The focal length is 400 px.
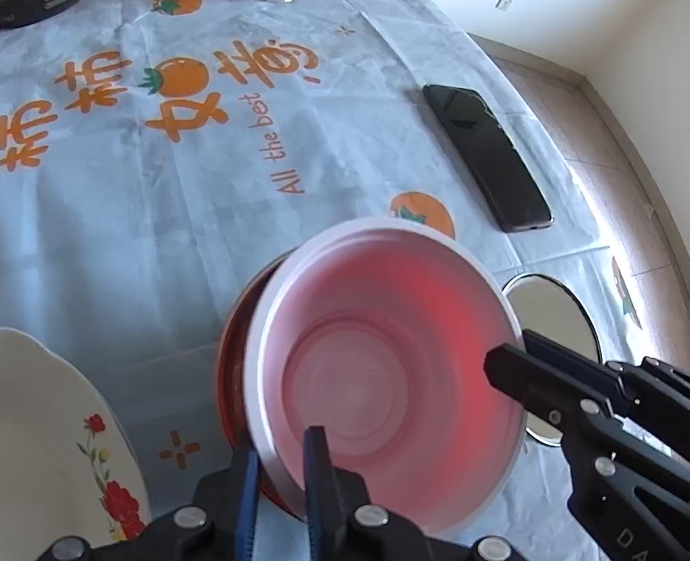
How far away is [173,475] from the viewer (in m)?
0.166

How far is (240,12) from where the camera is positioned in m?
0.337

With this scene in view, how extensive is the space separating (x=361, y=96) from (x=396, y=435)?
0.897 ft

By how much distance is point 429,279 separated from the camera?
16.4 centimetres

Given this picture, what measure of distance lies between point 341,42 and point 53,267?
1.088 feet

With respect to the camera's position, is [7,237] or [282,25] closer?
[7,237]

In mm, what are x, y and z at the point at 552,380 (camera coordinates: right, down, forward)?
(77, 33, 128)

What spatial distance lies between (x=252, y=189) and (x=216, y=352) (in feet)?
0.357

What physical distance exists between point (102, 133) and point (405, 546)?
0.293m

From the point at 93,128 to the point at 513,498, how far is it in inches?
15.24

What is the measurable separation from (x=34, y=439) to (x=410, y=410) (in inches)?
7.13

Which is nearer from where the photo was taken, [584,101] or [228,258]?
[228,258]

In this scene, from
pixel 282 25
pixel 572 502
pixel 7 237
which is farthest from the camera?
pixel 282 25

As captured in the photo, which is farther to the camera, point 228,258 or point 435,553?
point 228,258

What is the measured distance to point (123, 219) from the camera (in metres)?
0.212

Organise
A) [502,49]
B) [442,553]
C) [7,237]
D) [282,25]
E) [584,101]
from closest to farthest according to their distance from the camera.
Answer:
[442,553] → [7,237] → [282,25] → [502,49] → [584,101]

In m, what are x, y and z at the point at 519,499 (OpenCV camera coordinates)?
(0.124, 0.140, 0.222)

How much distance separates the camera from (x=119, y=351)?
0.181m

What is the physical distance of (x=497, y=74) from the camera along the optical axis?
43.1cm

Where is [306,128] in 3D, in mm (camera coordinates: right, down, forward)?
(-25, -115, 284)

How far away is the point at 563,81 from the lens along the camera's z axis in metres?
2.591

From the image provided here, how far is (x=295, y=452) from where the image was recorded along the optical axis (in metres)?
0.143

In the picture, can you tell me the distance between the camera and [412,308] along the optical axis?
0.172 m
